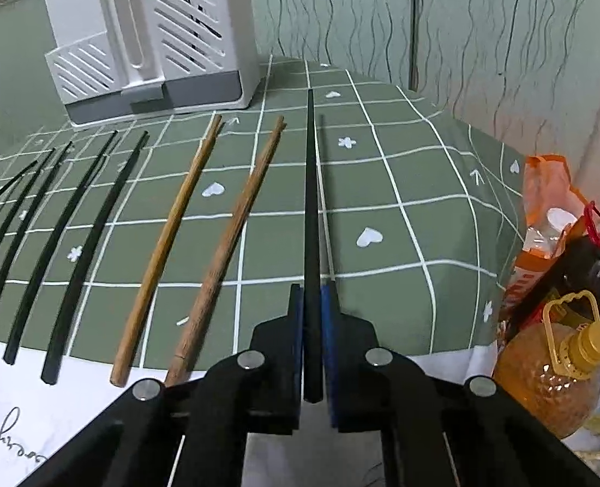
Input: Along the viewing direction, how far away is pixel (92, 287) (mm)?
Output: 175 millimeters
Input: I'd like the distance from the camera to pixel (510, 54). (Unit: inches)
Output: 17.5 inches
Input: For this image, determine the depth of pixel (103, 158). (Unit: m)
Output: 0.273 meters
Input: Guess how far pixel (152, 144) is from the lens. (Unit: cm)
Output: 27.8 centimeters
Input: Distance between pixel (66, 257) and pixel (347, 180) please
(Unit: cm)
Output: 20.4 centimeters
